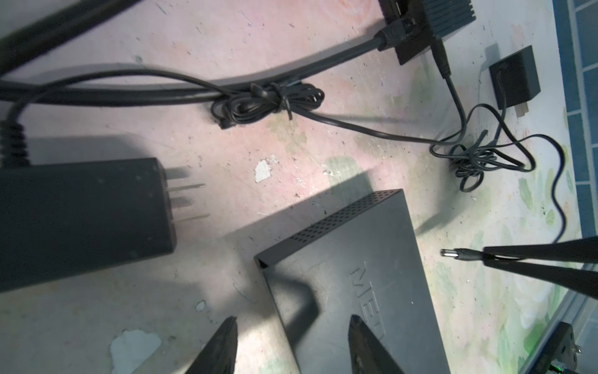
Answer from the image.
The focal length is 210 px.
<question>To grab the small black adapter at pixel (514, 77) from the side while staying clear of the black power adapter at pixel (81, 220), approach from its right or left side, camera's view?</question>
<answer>right</answer>
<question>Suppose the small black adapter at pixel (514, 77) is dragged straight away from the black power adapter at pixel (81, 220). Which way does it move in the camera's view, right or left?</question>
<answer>right</answer>
